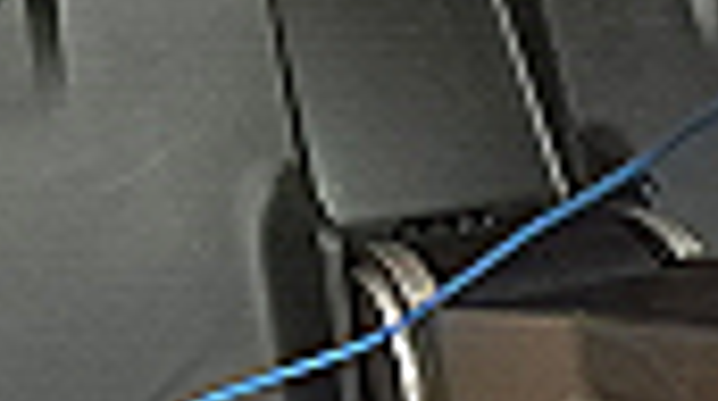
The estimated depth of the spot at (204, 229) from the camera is 16 in.
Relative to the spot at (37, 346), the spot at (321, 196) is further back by 3 in.
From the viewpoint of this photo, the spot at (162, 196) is 16 in away.
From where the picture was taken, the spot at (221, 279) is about 16 in away.
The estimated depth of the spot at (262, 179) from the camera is 17 in.
